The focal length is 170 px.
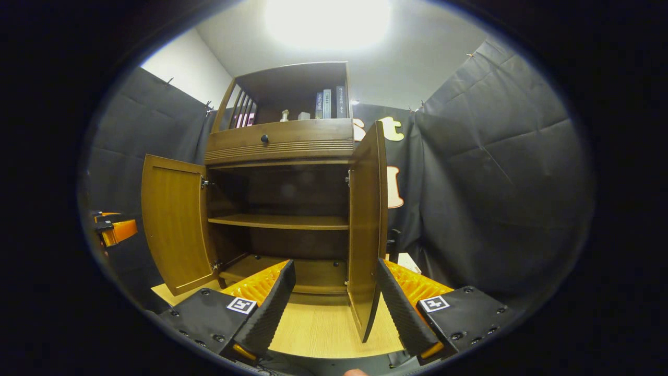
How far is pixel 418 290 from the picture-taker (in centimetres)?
8.1

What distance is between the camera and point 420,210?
3.615ft

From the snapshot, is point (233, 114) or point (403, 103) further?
point (403, 103)

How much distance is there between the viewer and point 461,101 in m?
0.591

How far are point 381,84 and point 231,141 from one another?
1.521 metres

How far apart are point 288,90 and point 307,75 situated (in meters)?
0.161

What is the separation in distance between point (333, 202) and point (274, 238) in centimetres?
37.9

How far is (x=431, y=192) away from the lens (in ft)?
3.236

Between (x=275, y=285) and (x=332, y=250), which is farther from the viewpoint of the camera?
(x=332, y=250)

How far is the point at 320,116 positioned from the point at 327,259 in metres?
0.780

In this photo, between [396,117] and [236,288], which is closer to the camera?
[236,288]

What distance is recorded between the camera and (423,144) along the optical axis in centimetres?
110.6

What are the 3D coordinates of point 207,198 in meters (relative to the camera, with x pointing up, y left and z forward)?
(-0.028, 0.469, 0.489)

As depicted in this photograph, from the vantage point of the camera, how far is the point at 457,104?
2.065 feet

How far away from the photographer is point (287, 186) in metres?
0.785

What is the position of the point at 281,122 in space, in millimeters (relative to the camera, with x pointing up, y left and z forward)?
(266, 182, 504)

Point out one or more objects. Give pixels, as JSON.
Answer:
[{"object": "pale floor", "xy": [318, 329]}]

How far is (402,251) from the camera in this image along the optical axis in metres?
1.108
